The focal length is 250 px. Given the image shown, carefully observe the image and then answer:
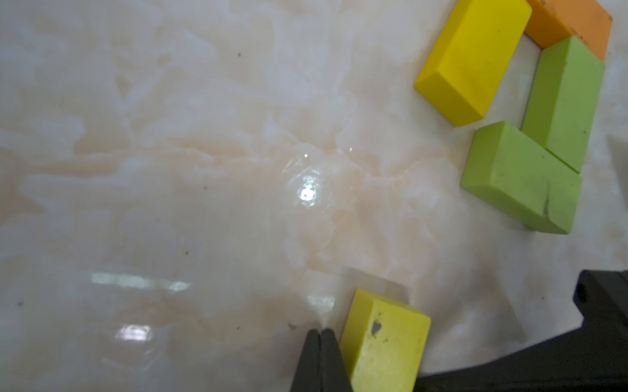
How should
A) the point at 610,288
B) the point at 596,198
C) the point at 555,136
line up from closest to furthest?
1. the point at 610,288
2. the point at 555,136
3. the point at 596,198

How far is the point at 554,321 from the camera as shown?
136 millimetres

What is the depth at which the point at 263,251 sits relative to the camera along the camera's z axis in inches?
3.62

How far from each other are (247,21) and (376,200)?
0.08 m

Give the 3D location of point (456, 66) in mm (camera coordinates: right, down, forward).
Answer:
(57, -49, 101)

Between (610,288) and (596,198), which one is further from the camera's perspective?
(596,198)

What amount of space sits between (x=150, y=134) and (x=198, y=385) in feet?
0.26

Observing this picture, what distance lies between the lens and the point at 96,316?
0.255 ft

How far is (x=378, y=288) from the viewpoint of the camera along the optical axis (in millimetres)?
105

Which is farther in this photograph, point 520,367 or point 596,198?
point 596,198

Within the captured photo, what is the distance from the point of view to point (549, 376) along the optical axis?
8.1cm

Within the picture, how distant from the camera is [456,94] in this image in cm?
10.3

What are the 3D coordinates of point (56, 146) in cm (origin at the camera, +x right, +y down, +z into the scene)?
(-7.5, -1.3, 7.6)

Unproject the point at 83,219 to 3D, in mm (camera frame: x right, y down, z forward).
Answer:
(-69, 7, 78)

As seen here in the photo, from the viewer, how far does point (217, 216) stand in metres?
0.09

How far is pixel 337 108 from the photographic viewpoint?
10.2 centimetres

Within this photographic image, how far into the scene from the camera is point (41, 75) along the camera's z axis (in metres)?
0.08

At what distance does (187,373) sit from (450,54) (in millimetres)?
146

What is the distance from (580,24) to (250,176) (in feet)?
0.59

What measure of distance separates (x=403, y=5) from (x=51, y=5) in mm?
124

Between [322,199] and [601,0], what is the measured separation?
0.22 metres

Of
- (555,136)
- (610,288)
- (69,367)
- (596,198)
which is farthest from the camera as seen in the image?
(596,198)
